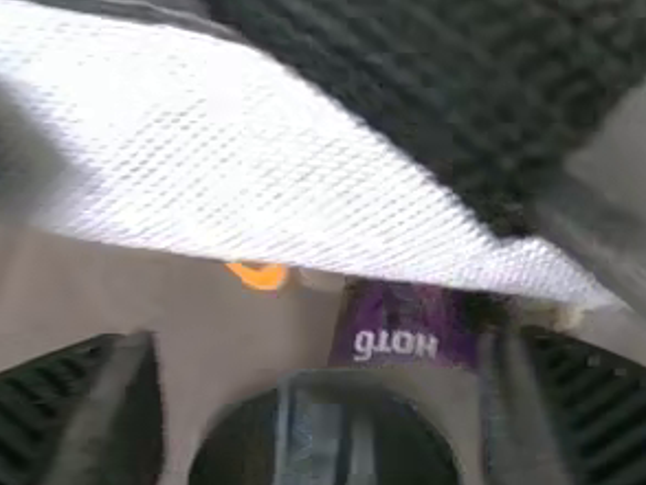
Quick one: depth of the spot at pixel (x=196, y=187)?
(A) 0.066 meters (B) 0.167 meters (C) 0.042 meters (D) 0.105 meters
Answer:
(D)
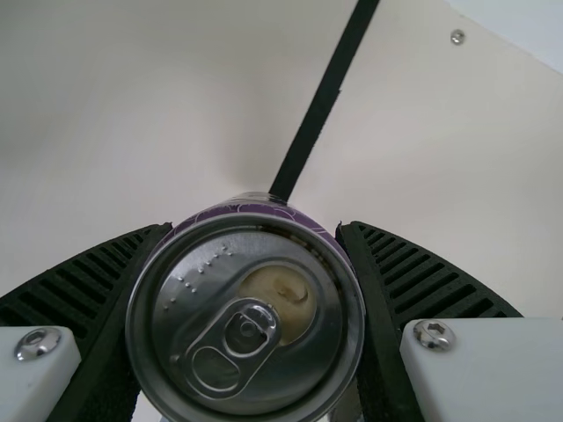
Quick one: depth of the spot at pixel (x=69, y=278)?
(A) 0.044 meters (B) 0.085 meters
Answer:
(B)
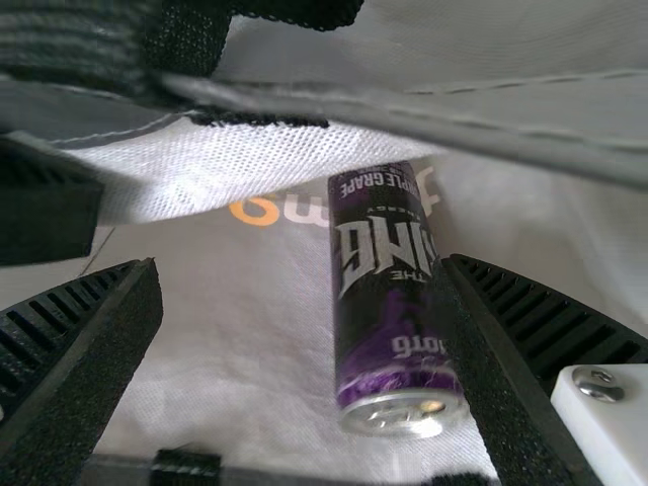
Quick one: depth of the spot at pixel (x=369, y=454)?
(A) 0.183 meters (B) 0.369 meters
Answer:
(A)
